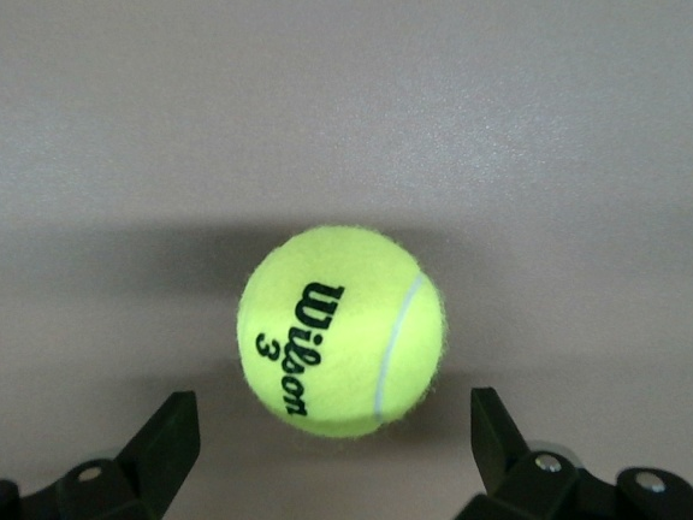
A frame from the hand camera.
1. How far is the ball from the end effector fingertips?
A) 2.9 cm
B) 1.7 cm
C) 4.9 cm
C
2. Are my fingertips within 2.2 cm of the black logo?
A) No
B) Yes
A
